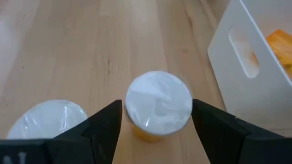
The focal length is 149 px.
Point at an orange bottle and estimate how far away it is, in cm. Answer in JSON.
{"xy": [158, 105], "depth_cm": 9.3}
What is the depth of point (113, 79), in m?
0.174
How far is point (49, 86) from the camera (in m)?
0.164
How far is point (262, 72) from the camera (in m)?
0.109
